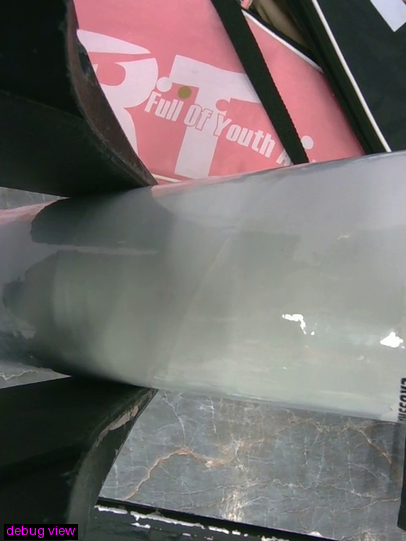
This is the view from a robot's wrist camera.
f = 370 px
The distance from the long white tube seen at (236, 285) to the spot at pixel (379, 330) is 0.029 metres.
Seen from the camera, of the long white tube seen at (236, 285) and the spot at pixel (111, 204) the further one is the spot at pixel (111, 204).
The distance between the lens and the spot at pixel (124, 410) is 0.097 metres.
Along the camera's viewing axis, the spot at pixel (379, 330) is 0.065 metres out.
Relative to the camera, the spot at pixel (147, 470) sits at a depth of 0.296 metres.
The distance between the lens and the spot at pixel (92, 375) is 0.112 metres.
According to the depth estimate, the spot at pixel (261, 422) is 0.309 metres from the camera.
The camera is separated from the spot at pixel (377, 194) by 0.070 metres.
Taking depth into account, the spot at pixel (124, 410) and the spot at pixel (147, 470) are 0.239 metres apart.
